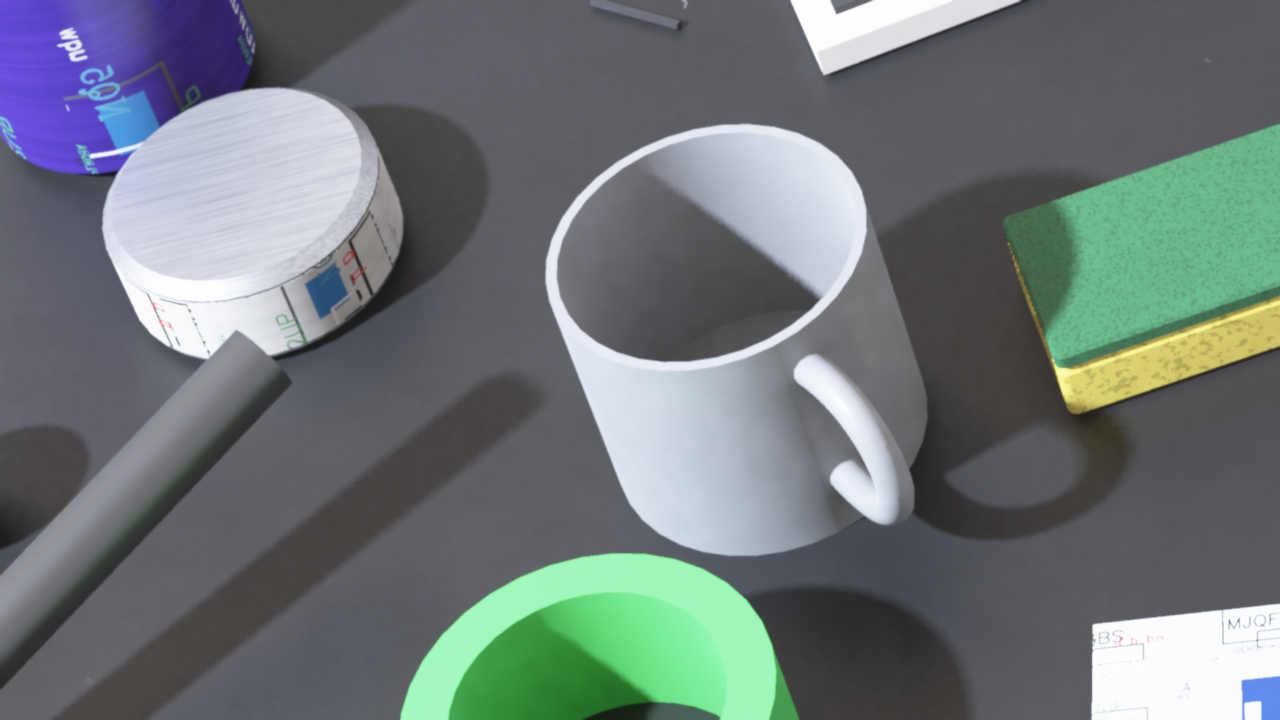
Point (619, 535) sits 1.6m from the camera.
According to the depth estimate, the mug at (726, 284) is 1.6m from the camera.
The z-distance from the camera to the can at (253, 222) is 1.7m.
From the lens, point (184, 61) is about 1.7m away.
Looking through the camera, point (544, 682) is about 1.6m away.
